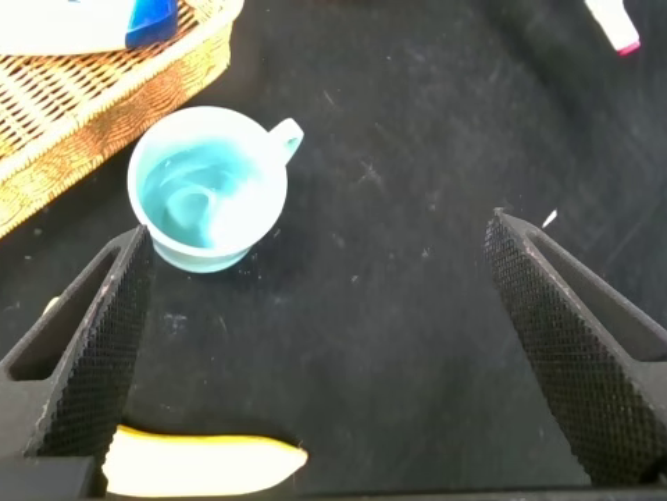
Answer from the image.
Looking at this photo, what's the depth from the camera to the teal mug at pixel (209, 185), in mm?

about 300 millimetres

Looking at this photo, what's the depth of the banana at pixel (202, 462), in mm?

about 252 millimetres

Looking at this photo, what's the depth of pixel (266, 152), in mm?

about 236 millimetres

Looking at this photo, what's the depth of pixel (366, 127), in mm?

about 365 millimetres

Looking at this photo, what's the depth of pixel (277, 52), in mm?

about 353 millimetres

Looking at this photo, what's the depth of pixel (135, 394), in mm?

about 272 millimetres

